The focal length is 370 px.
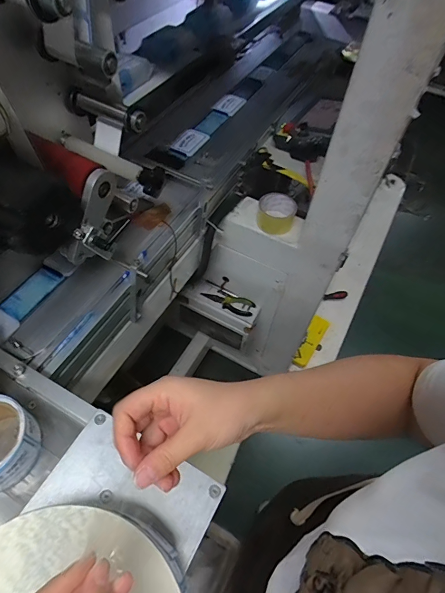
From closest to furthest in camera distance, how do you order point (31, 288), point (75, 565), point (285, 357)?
point (75, 565) → point (31, 288) → point (285, 357)

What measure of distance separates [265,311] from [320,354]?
1.617 ft

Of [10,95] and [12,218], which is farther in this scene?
[10,95]

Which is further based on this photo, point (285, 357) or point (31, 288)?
point (285, 357)

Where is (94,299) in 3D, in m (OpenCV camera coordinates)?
(-0.207, 0.005, 0.593)

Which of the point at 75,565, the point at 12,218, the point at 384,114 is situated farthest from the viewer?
the point at 384,114

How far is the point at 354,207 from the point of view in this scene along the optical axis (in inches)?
25.88

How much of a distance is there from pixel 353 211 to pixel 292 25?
136.3 cm

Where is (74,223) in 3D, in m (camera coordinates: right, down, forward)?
(-0.195, -0.097, 0.483)

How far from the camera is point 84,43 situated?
43.8 cm

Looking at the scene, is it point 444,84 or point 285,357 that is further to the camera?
point 444,84

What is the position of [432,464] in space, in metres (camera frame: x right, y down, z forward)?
(0.151, 0.121, 0.262)

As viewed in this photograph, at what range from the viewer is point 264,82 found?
99.3cm

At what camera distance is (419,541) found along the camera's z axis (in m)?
0.216

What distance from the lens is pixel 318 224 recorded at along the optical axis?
734 millimetres

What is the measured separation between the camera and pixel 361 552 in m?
0.235

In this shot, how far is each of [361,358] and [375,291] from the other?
53.75 inches

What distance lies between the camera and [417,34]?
0.468 meters

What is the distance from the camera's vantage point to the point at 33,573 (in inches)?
12.44

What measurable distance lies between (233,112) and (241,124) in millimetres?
40

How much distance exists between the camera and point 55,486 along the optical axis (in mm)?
402

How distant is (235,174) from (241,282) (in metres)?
0.290

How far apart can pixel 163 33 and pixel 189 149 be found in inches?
25.29
